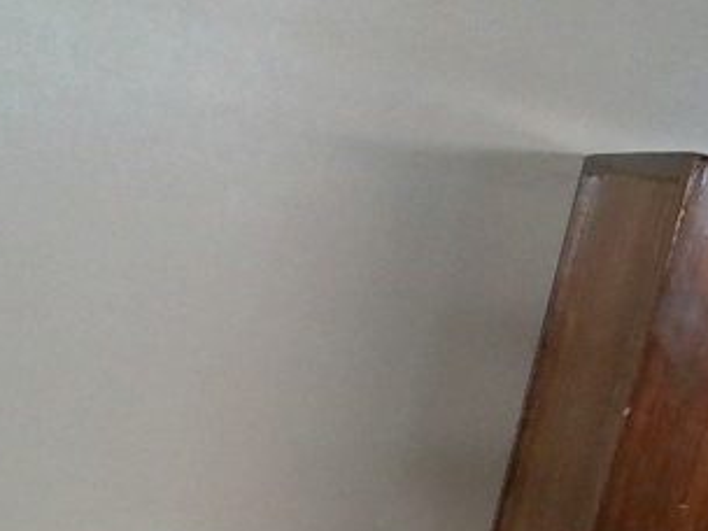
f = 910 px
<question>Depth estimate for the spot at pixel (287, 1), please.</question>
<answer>Close to 58.8 centimeters.</answer>
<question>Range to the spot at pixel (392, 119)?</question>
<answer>59.3 centimeters or so.</answer>
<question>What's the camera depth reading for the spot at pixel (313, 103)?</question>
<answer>59.3 centimeters.</answer>
